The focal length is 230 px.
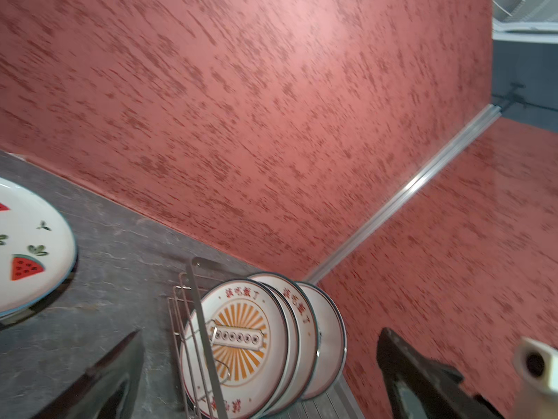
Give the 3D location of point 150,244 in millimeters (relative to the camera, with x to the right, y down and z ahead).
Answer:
(-287, 73, 503)

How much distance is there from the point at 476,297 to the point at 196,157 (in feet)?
2.816

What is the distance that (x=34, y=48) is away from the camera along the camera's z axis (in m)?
0.346

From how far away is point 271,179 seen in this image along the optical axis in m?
0.670

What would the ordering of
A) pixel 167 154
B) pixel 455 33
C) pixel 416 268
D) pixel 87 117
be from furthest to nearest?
pixel 416 268, pixel 455 33, pixel 167 154, pixel 87 117

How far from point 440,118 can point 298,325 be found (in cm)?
79.3

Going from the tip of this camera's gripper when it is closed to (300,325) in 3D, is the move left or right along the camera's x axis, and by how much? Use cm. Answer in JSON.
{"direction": "right", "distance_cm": 4.2}

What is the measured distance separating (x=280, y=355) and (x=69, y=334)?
277mm

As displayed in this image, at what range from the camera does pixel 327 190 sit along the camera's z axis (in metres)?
0.787

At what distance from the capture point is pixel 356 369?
32.46 inches

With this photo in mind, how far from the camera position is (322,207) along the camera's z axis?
825 millimetres

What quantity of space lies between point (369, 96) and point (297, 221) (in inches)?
15.89

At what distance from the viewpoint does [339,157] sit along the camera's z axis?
28.42 inches

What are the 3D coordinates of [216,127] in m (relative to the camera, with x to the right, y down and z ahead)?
(-0.145, -0.174, 0.527)

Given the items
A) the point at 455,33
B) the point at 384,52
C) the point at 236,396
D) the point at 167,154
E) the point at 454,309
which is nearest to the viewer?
the point at 236,396

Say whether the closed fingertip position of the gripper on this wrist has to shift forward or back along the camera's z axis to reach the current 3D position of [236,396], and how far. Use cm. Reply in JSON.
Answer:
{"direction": "forward", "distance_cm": 22.4}

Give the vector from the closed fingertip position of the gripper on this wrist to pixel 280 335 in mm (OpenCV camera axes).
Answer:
(9, 118, 247)

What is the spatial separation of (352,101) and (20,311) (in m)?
0.716

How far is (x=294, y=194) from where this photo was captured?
738 mm

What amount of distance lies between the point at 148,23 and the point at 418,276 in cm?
96.3

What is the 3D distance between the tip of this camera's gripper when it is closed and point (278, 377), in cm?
26.9

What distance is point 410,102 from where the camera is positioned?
711 millimetres

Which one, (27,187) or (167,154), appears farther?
(167,154)

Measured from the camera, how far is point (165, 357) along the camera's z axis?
361 mm

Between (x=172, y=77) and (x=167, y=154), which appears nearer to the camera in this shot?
(x=172, y=77)

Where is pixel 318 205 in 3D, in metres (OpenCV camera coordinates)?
(0.132, -0.013, 0.812)

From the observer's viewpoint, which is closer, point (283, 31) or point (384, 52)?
point (283, 31)
